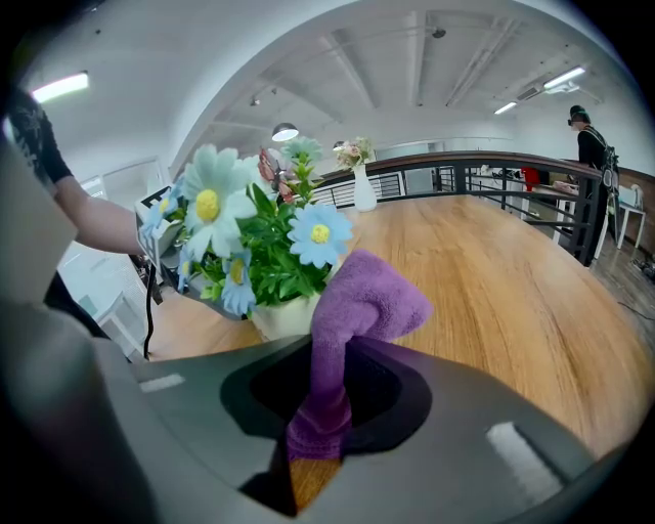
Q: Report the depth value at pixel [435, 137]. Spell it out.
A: three hundred seventy-five centimetres
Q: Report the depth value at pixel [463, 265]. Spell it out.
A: twenty centimetres
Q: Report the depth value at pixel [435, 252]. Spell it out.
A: twenty-five centimetres
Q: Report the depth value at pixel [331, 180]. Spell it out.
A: ninety-five centimetres
